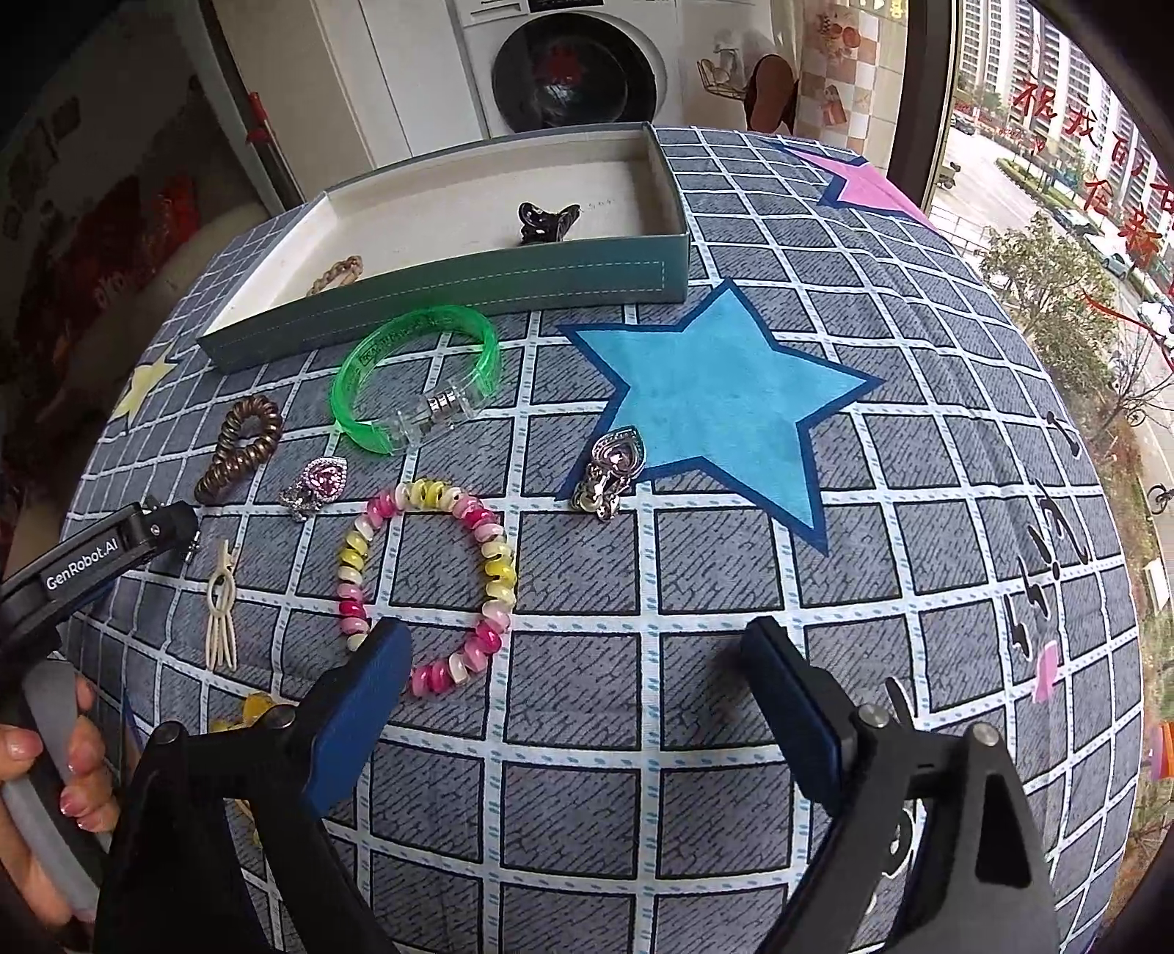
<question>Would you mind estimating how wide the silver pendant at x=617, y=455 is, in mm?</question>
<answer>16 mm.</answer>
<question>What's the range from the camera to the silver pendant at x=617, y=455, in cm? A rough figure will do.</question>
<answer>15 cm.</answer>
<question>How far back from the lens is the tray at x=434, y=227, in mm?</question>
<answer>254 mm.</answer>
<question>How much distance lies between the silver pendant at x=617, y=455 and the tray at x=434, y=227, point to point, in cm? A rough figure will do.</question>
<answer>23 cm.</answer>
